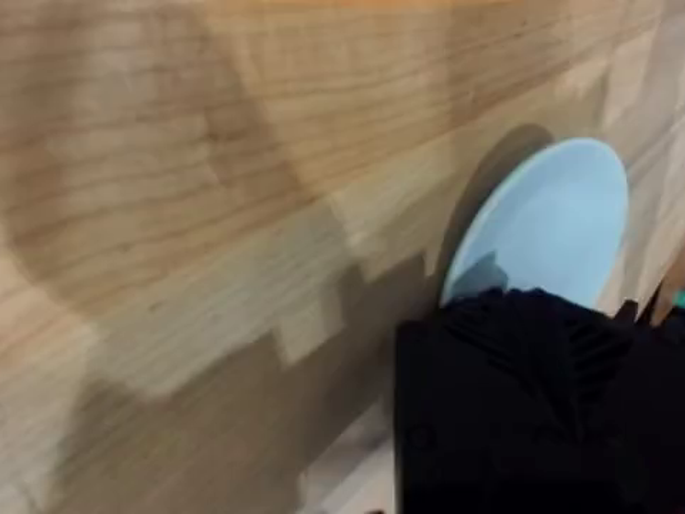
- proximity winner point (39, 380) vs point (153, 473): Point (39, 380).
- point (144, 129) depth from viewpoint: 9.1 cm.
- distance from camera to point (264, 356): 12.8 cm.
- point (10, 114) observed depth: 7.6 cm.
